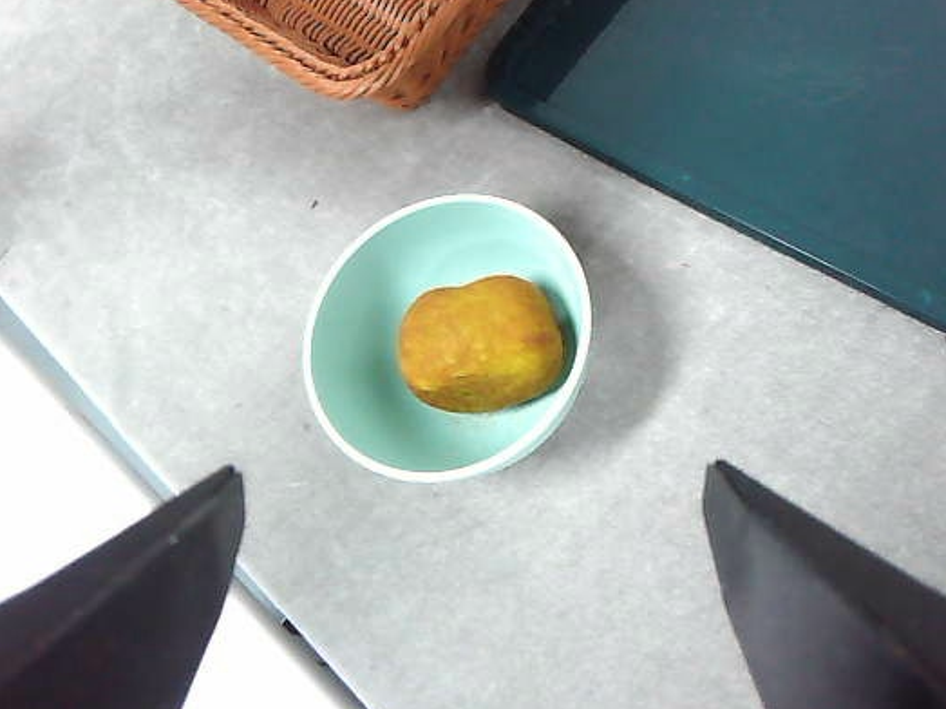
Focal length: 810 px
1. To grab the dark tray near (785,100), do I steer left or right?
It's right for the dark tray near (785,100).
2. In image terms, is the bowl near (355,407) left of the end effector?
yep
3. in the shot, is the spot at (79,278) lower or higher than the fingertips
The spot at (79,278) is higher in the shot.
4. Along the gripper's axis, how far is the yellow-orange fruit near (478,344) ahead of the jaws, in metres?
0.188 m more.
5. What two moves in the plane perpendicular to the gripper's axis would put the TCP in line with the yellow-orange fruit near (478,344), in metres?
Move the gripper 0.001 m right and 0.063 m down.
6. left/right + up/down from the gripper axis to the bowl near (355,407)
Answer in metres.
To center the bowl near (355,407) on the tool axis, the gripper moves 0.048 m left and 0.089 m down.
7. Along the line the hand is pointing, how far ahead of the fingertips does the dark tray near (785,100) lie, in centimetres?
Looks like 27.1 cm.
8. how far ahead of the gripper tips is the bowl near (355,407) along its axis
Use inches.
Around 7.3 in to go.
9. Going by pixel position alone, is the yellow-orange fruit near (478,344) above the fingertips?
Yep.
